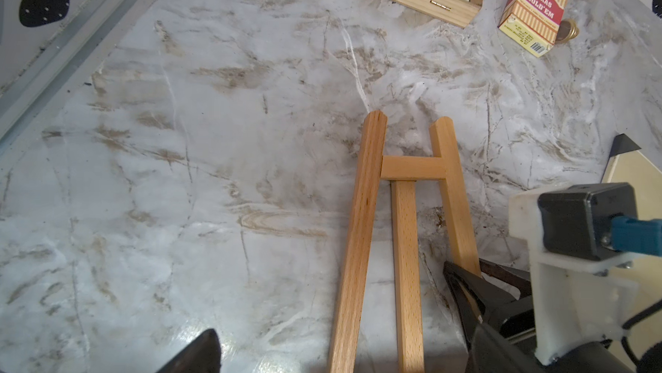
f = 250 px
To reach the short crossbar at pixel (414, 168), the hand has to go right.
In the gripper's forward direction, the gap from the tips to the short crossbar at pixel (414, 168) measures 0.149m.
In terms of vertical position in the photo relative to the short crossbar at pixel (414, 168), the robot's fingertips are further down.
